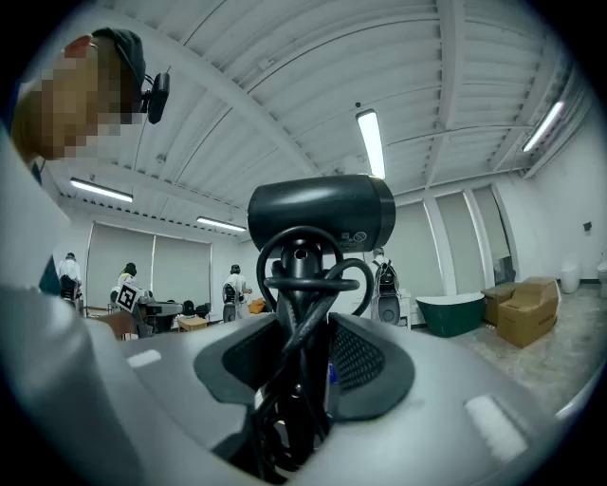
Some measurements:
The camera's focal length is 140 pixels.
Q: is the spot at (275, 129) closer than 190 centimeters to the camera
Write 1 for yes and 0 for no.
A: 1
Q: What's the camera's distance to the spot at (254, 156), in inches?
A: The depth is 66.8 inches.
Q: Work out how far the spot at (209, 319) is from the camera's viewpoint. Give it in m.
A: Somewhere near 3.578 meters.
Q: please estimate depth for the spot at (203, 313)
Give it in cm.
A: Close to 341.9 centimeters.
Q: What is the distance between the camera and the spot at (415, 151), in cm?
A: Its depth is about 167.9 centimeters.
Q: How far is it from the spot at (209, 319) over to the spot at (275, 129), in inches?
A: Just about 193.0 inches.
